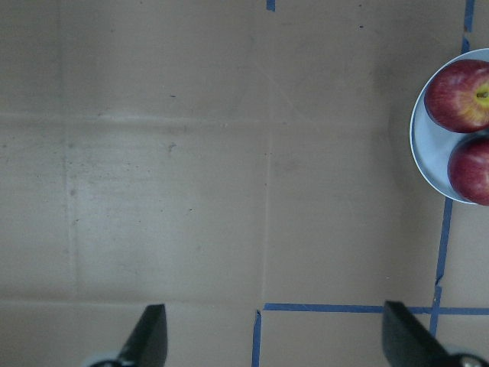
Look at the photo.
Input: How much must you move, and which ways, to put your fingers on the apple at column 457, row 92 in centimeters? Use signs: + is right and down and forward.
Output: (20.0, -13.0, 21.4)
